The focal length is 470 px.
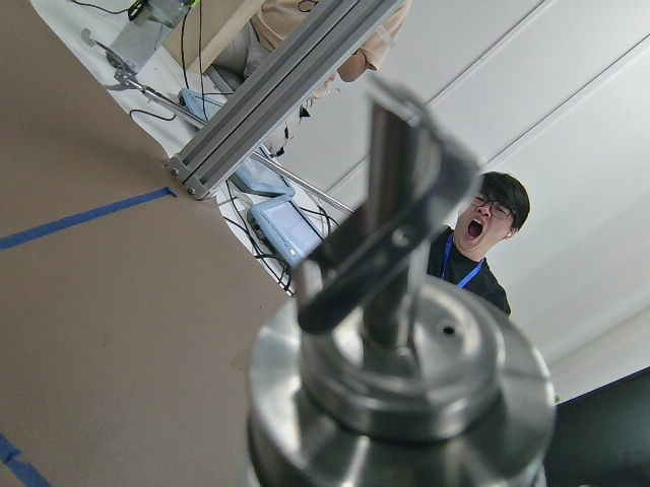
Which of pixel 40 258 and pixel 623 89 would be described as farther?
pixel 623 89

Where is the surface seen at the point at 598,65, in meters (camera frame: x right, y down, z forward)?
(1.275, -0.827, 2.190)

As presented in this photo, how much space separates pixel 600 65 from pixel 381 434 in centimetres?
256.8

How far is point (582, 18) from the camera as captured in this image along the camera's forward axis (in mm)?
2149

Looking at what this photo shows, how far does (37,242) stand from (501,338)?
37.8cm

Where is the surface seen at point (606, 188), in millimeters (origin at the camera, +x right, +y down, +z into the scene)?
(1398, -268, 2336)

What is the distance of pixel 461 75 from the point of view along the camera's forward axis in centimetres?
232.1

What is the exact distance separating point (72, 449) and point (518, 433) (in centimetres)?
28.8

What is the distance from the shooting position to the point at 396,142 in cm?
13.0

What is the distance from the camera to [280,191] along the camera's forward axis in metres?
1.105

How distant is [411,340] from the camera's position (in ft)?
0.507

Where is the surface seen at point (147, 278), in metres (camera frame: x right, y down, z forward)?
(-0.176, 0.036, 0.463)

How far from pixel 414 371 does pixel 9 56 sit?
0.590 metres

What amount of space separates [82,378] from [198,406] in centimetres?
10.3

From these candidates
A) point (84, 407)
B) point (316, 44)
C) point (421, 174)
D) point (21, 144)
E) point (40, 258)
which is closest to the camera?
point (421, 174)

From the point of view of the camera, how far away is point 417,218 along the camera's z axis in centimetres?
13.3

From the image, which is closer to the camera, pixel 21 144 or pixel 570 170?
pixel 21 144

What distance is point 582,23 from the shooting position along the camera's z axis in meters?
2.156

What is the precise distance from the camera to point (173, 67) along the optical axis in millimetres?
1175

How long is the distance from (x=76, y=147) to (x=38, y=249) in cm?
16.6

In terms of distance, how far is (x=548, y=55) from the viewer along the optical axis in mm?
2219

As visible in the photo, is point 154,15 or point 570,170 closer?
point 154,15

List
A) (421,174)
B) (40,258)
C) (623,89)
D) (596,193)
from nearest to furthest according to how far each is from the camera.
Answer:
(421,174) < (40,258) < (623,89) < (596,193)
